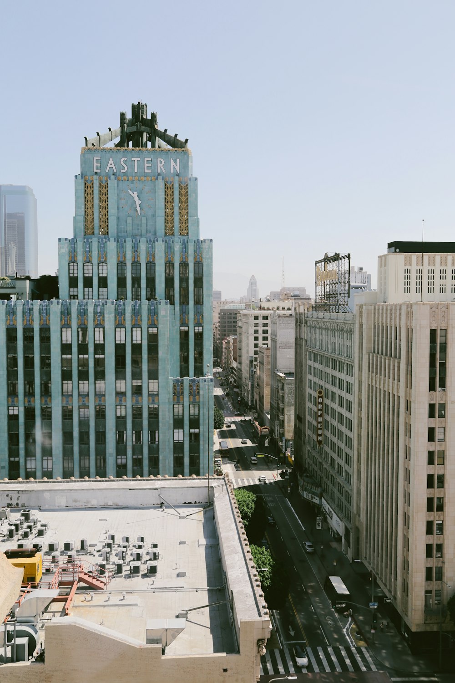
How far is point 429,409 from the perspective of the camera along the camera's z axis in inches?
3078

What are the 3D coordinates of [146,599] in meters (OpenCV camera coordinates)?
(-5.25, 16.80, 40.69)

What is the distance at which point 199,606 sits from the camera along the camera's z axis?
39719 mm

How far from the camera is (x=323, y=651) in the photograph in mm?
77000

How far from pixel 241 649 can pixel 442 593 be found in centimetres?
5328

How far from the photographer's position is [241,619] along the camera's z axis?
107ft

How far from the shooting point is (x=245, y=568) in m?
40.0

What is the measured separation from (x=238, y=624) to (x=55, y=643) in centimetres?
947

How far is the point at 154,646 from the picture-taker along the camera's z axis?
3219 centimetres

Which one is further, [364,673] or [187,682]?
[364,673]

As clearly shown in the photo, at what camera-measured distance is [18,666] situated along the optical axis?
31.2 metres

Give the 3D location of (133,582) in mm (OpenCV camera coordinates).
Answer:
(-6510, 16611, 43125)

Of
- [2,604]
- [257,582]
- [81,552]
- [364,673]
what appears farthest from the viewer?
[364,673]

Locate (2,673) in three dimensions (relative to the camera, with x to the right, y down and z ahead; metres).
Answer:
(-11.14, 16.38, 30.91)

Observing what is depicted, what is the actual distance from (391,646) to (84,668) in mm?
57644

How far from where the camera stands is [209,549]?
48.6 m

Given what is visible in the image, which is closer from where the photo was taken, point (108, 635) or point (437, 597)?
point (108, 635)

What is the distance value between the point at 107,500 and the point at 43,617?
21975 mm

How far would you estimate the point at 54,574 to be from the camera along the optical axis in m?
42.0

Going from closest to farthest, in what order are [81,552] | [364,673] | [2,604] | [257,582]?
1. [2,604]
2. [257,582]
3. [81,552]
4. [364,673]

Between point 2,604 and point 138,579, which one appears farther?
point 138,579

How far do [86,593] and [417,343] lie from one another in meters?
51.9

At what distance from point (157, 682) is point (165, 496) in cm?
2597
